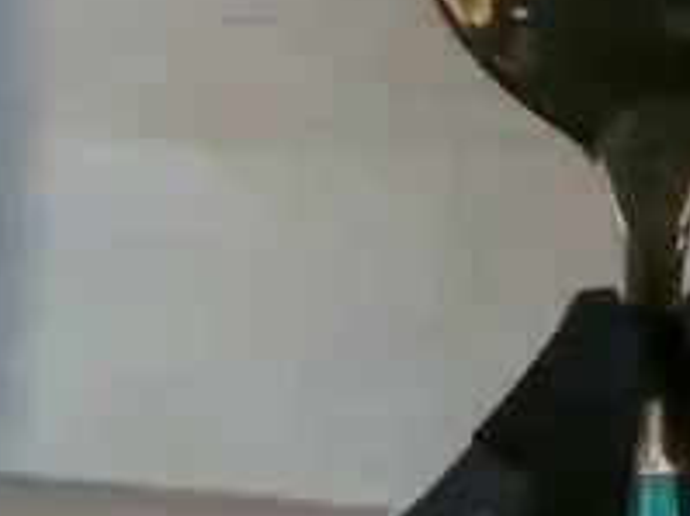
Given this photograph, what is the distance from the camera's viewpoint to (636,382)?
83 mm

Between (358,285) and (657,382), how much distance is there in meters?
0.060

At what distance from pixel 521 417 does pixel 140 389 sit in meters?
0.085

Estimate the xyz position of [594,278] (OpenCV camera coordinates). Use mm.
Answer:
(31, 3, 137)

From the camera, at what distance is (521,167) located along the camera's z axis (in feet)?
0.441

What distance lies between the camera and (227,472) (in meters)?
0.155

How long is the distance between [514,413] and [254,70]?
0.233 ft

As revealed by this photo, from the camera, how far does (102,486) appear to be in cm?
15.9

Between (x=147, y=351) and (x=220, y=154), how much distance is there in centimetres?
2.8

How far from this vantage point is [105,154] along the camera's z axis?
0.472 feet

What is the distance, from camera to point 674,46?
0.092 metres

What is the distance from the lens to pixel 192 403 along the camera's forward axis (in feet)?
0.502

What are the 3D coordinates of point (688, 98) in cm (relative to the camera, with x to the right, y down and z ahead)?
(3.0, -1.4, 9.4)

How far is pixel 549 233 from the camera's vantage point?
0.137m

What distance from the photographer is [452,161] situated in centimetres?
13.6

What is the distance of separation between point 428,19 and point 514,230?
2.8cm

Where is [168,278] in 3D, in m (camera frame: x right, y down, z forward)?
(-0.021, 0.002, 0.148)
